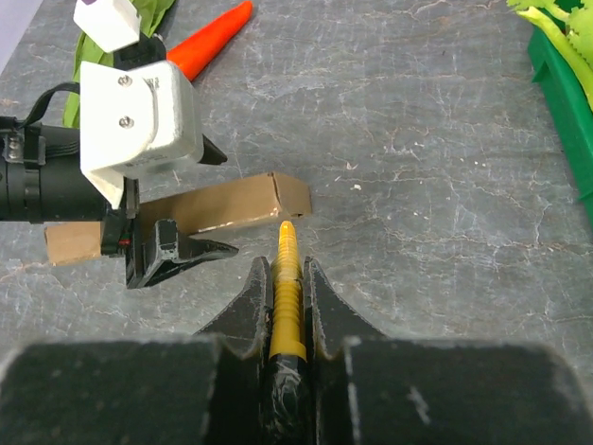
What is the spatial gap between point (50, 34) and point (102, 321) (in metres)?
0.466

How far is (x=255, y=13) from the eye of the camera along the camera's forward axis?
478mm

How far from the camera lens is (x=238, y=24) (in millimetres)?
466

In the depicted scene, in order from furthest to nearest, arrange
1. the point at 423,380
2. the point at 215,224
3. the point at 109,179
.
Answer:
the point at 215,224, the point at 109,179, the point at 423,380

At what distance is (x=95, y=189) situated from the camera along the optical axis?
0.211 metres

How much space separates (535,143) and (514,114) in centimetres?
3.7

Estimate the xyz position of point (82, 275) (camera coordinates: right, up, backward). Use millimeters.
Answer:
(-259, -63, -443)

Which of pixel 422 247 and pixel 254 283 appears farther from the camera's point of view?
pixel 422 247

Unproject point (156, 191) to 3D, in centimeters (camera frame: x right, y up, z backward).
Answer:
(-17.0, 3.7, -44.6)

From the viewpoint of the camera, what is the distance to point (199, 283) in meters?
0.401

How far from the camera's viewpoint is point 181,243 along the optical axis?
217 millimetres

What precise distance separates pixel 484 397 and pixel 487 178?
1.208ft

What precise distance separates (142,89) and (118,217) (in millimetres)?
88

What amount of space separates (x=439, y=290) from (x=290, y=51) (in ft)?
1.060

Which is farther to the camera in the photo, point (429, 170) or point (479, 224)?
point (429, 170)

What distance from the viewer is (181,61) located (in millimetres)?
445

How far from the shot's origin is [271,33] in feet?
1.521

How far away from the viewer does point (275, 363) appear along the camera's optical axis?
83 millimetres

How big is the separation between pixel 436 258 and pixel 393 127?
14.5 cm

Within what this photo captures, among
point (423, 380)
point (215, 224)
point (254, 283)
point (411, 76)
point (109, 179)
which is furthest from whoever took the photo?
point (411, 76)

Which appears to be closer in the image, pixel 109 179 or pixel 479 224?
pixel 109 179

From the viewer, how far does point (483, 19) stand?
397 mm

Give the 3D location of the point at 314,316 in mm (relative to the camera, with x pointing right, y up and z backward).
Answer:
(4, -23, -90)
